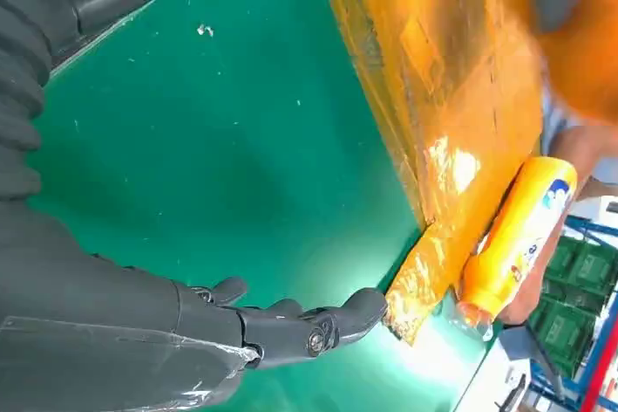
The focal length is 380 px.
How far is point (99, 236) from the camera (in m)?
0.21
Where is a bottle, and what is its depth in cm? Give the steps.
Location: (543, 189)
Edges: (465, 323), (560, 160)
Size in the image = √((560 - 465)² + (323 - 160)²) = 189 px
Physical size ≈ 28.9 cm
Depth = focal length · physical size / size in the image = 380 · 28.9 / 189 = 58.1 cm
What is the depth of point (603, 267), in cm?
271.2
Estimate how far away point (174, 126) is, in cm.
22.5
